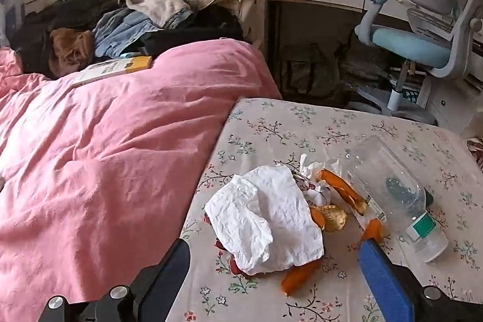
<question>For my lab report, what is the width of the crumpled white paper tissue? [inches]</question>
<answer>3.5in</answer>
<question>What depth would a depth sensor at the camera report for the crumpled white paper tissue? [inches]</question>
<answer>8.2in</answer>
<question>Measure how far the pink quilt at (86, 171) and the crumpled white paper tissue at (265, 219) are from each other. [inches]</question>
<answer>8.9in</answer>
